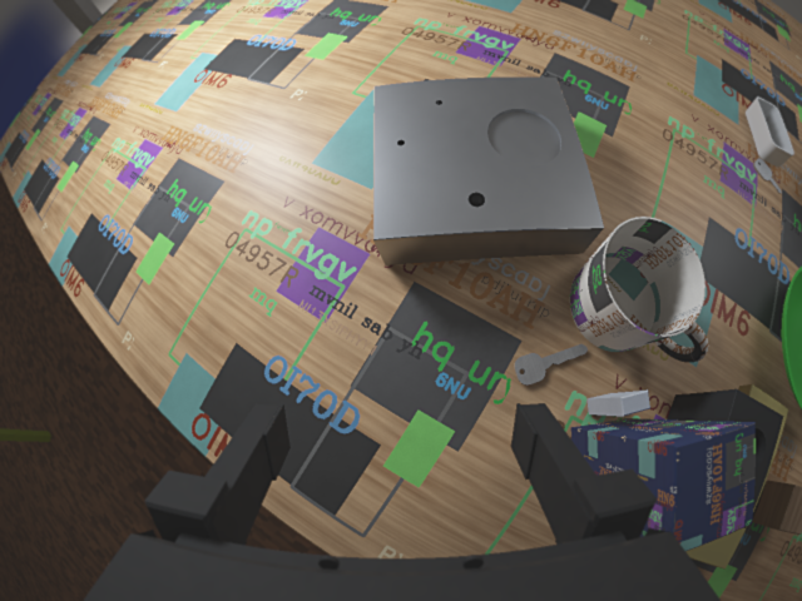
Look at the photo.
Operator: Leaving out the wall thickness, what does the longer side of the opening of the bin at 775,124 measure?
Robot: 0.072m
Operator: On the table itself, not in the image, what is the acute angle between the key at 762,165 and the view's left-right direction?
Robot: 57°
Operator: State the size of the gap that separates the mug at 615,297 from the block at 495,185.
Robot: 0.007m
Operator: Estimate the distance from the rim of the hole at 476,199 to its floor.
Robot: 0.012m
